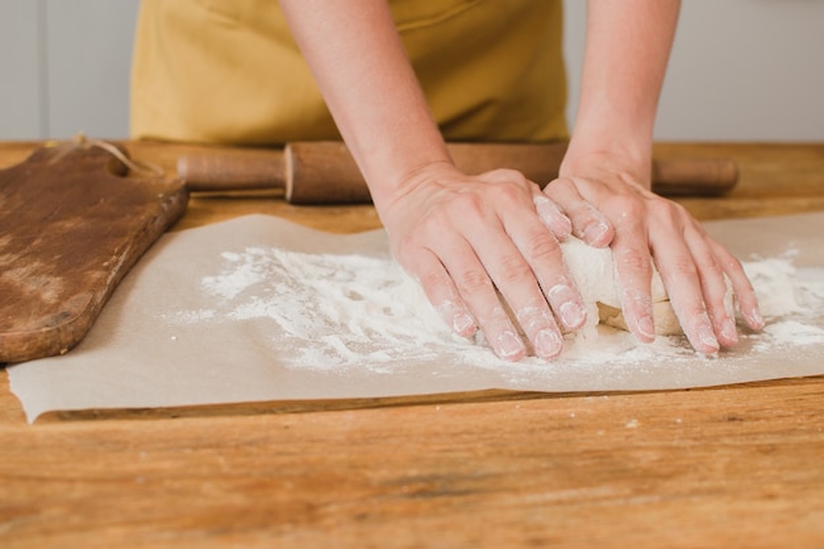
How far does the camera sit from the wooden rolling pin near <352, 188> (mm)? 1133 millimetres
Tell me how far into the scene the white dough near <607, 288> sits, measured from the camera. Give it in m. 0.887 metres
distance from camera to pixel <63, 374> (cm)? 78.2 centimetres
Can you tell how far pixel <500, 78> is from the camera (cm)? 126.3 centimetres
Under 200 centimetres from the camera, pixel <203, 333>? yes
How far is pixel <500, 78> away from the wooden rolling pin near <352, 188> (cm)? 20.5 centimetres
